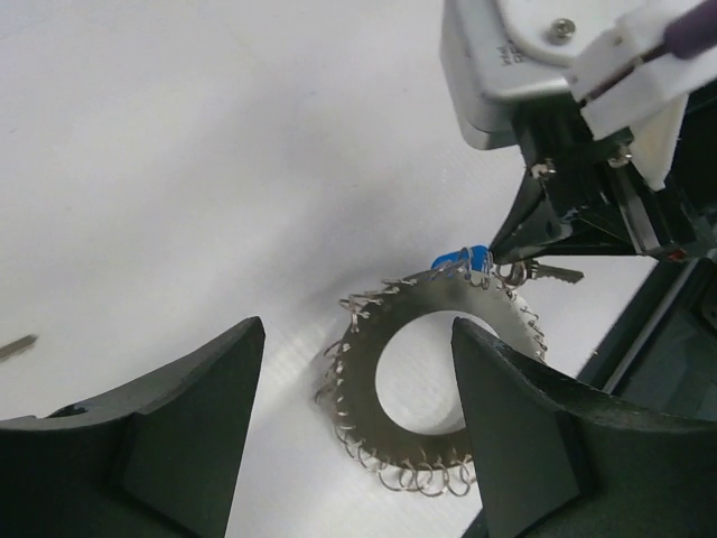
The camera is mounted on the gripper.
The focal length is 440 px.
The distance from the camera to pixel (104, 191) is 277 millimetres.
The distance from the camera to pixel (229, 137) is 307 millimetres.
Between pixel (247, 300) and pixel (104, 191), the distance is 113 millimetres.
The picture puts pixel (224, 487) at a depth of 110 millimetres.
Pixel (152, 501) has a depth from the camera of 73 millimetres.
